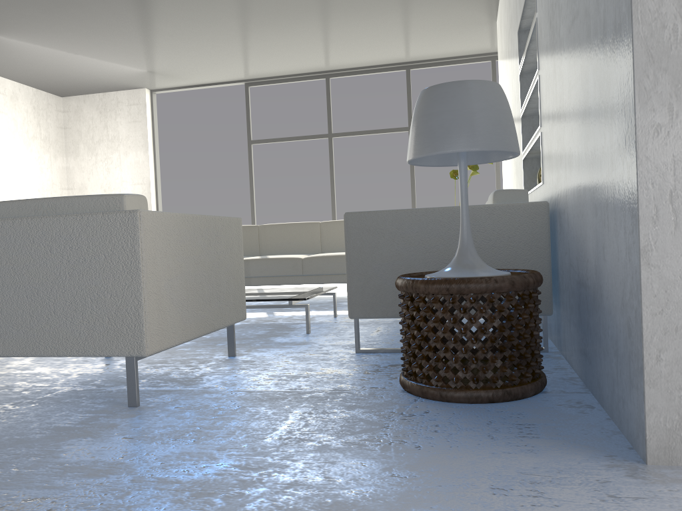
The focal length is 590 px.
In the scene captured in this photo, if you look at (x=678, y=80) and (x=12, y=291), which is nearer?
(x=678, y=80)

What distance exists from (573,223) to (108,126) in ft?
22.6

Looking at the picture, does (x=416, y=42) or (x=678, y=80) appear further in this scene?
(x=416, y=42)

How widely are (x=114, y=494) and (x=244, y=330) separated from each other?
7.07ft

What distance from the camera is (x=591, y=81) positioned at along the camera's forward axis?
1.55m

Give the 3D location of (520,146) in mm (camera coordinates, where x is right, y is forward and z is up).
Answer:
(1113, 3662, 679)

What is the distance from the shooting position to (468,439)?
137 centimetres

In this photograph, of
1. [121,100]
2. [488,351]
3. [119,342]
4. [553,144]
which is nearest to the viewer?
[488,351]

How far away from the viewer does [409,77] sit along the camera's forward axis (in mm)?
6842

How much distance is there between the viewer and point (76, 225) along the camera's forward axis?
5.85 feet

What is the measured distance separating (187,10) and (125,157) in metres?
2.95

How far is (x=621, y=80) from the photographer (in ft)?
4.08

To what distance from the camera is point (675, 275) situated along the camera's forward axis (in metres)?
1.15

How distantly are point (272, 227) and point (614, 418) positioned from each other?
13.3 ft

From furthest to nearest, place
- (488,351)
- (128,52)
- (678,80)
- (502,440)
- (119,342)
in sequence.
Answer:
(128,52) → (119,342) → (488,351) → (502,440) → (678,80)

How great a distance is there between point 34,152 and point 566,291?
6.89 m

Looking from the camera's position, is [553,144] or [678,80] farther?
[553,144]

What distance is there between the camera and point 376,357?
2367 mm

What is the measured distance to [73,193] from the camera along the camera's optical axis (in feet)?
25.1

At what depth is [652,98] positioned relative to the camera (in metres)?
1.15

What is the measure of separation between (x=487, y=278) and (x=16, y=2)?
15.7ft

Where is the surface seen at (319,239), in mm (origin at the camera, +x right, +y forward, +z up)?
(-188, 5132, 142)

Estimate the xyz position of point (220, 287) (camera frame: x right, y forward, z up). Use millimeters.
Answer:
(-463, 2274, -122)
